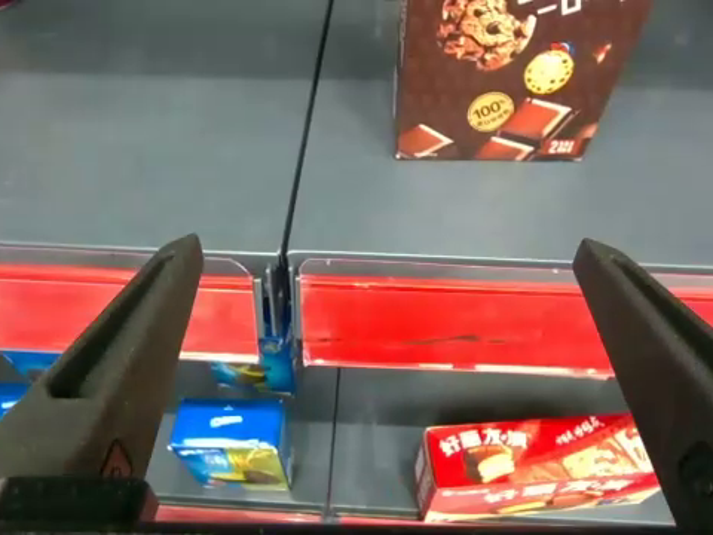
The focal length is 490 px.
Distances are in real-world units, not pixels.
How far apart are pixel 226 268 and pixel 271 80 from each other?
13.9 cm

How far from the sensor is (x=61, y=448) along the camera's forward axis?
66 mm

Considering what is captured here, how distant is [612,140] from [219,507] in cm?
50.0

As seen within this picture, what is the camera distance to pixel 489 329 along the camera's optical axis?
19.9 centimetres

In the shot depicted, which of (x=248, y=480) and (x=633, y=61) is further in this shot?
(x=248, y=480)

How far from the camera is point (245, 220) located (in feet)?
0.696

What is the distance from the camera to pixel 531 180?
0.744 ft

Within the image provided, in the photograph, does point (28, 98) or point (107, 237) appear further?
point (28, 98)

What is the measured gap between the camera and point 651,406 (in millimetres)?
92

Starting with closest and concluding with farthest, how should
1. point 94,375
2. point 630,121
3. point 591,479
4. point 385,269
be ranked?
point 94,375 < point 385,269 < point 630,121 < point 591,479

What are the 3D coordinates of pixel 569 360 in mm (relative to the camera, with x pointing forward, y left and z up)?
(207, -91, -40)

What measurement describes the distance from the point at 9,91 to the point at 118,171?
10.8 centimetres

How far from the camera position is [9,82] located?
0.281 meters

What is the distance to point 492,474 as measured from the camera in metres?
0.433

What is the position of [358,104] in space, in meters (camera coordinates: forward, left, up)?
(0.265, -0.001, 0.089)

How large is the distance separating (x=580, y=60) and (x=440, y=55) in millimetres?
57

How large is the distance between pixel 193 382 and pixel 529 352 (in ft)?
1.593

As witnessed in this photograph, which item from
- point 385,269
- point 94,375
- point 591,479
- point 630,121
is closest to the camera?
point 94,375

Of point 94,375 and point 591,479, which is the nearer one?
point 94,375

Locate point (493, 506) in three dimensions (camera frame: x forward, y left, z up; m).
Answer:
(0.463, -0.131, -0.228)

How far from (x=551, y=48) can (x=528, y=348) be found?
122 mm

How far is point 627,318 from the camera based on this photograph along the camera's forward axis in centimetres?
10.1

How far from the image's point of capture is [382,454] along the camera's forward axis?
554mm
